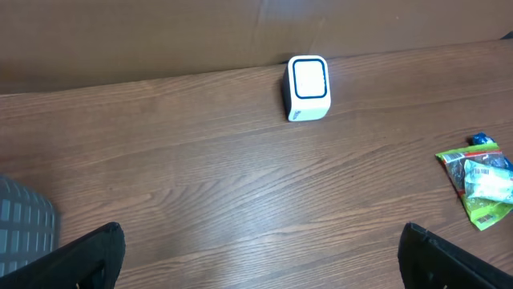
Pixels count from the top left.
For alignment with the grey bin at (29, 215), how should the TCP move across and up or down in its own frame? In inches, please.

Left 12.6 inches, down 6.9 inches.

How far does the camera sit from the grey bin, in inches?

Approximately 14.2 inches.

